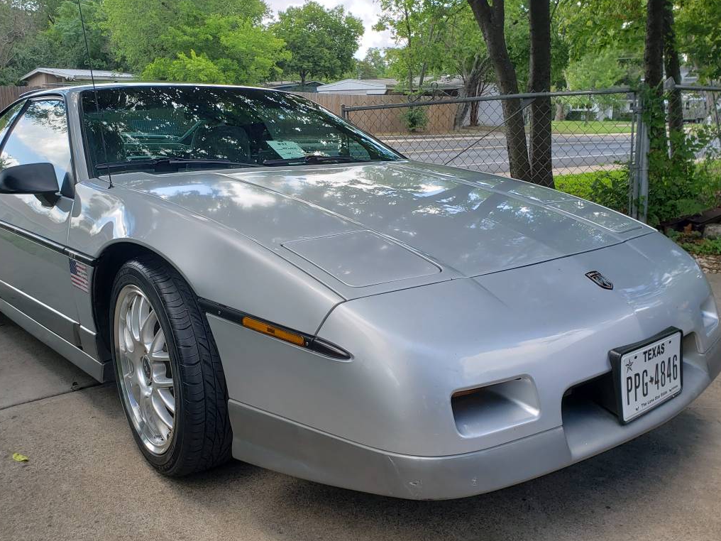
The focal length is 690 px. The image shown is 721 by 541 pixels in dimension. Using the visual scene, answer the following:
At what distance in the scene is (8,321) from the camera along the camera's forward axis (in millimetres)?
4207

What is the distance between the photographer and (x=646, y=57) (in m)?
7.74

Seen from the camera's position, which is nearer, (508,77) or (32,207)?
(32,207)

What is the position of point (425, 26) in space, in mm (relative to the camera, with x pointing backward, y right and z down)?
(-36796, 3396, -12808)

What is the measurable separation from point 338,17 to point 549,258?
6414 centimetres

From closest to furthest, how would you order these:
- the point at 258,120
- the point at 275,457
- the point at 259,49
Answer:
the point at 275,457 < the point at 258,120 < the point at 259,49

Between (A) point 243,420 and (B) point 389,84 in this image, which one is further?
(B) point 389,84

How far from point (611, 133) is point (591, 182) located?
1.57 ft

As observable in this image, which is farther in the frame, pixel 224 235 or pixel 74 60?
pixel 74 60

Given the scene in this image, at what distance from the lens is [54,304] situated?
2883 mm

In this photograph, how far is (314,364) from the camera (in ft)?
5.78

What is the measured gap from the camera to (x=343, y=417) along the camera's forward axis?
5.71ft

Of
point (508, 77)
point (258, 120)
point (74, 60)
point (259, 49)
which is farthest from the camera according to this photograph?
point (74, 60)

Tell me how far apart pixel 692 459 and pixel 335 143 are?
2.06m

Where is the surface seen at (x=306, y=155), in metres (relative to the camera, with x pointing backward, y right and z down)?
(-3.18, -0.25, -0.53)

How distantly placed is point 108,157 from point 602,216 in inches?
78.6

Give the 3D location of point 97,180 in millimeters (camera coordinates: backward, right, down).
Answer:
(-2702, -1038, -354)

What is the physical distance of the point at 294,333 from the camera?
5.91ft

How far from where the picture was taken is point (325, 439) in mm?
1786

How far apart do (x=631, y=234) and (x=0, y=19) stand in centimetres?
5139

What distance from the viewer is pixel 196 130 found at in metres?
3.05

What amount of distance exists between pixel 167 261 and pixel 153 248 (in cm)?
6

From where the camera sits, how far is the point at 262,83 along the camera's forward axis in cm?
3838
